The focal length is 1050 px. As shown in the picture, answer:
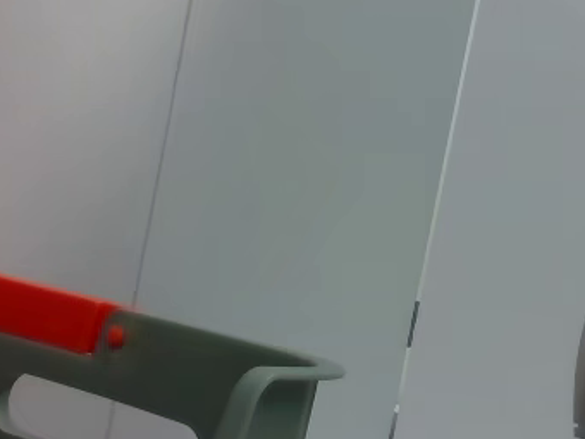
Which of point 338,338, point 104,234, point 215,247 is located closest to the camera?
point 104,234

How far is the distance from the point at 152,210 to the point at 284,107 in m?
0.146

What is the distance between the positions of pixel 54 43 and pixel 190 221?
0.158 meters

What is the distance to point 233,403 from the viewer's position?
0.292 metres

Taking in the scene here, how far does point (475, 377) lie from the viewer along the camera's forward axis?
92.6cm

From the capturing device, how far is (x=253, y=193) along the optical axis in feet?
2.377

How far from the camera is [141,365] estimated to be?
0.416 metres

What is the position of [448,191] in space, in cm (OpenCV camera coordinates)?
(14.3, -2.5, 96.0)

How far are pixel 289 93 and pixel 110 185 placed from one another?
0.180m

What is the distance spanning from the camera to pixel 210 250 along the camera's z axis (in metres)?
0.694

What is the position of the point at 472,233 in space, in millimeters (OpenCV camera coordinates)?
(163, 12, 943)

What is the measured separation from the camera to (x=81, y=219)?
1.953 ft

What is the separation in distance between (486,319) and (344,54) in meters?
0.286

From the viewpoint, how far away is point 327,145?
79.2cm

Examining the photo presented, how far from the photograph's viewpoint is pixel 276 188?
0.745m

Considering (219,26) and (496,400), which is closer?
(219,26)

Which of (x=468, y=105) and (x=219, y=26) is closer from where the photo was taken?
(x=219, y=26)

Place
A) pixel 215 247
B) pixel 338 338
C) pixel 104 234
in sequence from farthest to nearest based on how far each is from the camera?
pixel 338 338 → pixel 215 247 → pixel 104 234

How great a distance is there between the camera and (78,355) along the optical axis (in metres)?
0.435

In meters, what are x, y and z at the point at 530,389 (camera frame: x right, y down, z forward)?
(0.208, 0.149, 0.901)

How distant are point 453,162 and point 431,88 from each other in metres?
0.080

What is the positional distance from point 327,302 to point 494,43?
302mm

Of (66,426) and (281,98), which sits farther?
(281,98)
